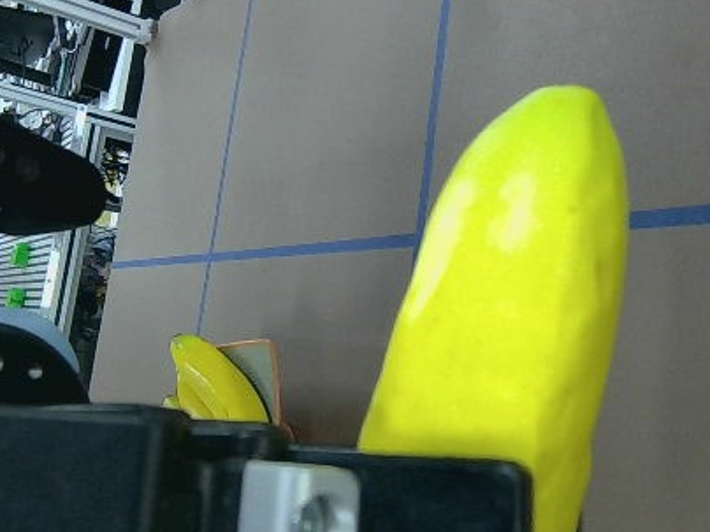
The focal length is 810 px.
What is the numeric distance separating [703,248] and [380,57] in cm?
37.5

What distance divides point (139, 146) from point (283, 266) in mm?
595

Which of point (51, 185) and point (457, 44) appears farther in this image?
point (457, 44)

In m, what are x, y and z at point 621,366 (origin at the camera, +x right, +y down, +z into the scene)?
(0.143, 0.054, 0.438)

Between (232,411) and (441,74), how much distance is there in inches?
12.73

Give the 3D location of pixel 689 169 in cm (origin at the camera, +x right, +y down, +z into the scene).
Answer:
(17.4, -5.0, 41.9)

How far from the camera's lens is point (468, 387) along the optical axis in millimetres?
132

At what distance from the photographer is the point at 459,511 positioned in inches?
4.64

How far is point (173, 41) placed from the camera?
1.223 meters

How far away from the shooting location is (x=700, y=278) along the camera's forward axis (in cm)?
40.5

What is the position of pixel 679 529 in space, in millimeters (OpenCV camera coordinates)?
(156, 126, 395)

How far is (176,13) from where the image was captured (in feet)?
4.036

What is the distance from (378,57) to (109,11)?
734mm

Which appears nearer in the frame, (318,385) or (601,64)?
(601,64)

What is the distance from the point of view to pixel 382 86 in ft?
2.261

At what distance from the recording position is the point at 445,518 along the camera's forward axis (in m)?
0.118

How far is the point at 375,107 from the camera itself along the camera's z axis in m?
0.695

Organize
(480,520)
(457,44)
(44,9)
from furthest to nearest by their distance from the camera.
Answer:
(44,9) → (457,44) → (480,520)

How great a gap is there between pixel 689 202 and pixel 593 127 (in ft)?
0.988

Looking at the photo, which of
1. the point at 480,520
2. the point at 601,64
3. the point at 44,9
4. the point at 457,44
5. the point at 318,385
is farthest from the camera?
the point at 44,9

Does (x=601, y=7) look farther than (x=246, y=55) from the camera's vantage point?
No

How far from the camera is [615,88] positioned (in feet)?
1.541

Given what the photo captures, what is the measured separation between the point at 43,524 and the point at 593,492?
37.6cm
